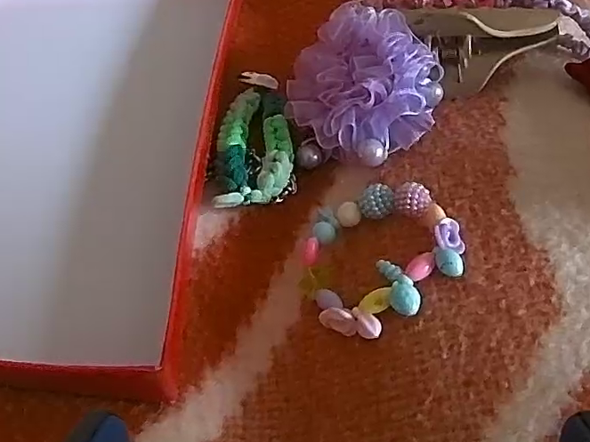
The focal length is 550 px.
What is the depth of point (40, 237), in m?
0.201
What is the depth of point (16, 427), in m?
0.153
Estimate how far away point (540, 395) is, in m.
0.156
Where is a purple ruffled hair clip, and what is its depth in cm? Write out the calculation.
Position in the image: (366, 89)
Endpoints: (311, 133), (418, 38)
Span in pixels = sqrt((418 - 311)^2 + (133 - 38)^2) = 143 px
Physical span ≈ 6.2 cm
Distance = focal length * physical span / span in pixels = 550 * 6.2 / 143 = 23.8 cm
